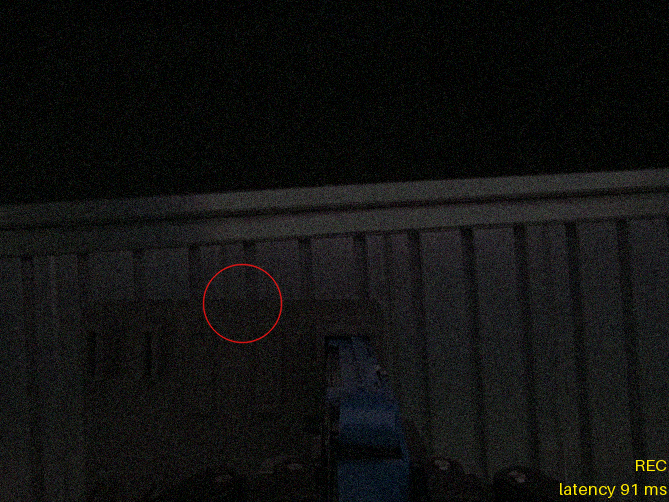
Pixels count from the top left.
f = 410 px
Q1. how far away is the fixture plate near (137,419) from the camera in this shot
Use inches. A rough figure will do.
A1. 11 inches.

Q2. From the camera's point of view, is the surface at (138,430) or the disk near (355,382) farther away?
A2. The surface at (138,430).

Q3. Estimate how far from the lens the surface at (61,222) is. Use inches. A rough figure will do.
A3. 11 inches.

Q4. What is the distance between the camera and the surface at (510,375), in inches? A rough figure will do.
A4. 12 inches.

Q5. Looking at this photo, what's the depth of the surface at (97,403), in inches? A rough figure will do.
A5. 11 inches.

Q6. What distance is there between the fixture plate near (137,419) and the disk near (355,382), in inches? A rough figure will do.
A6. 8 inches.

